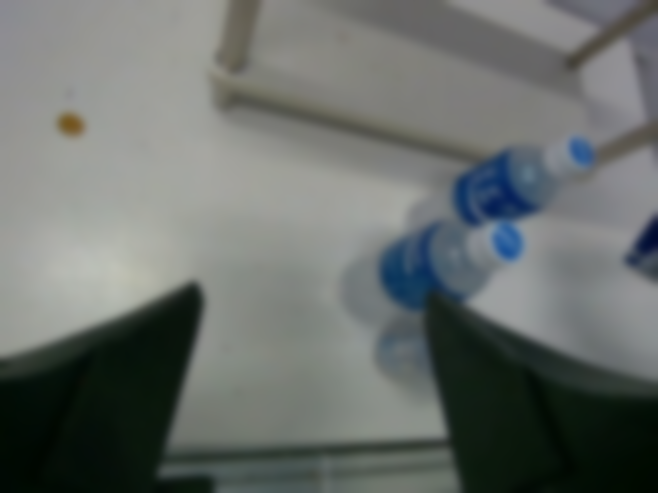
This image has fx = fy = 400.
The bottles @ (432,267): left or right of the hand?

right

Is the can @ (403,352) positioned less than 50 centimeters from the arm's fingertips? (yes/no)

yes

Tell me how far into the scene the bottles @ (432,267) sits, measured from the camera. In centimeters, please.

28.4 centimeters

